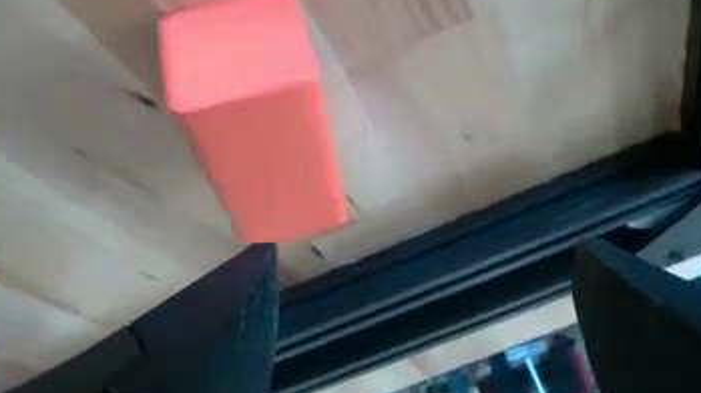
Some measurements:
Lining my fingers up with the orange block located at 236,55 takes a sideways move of thirty-nine millimetres to the left.
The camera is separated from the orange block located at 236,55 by one hundred thirty-seven millimetres.
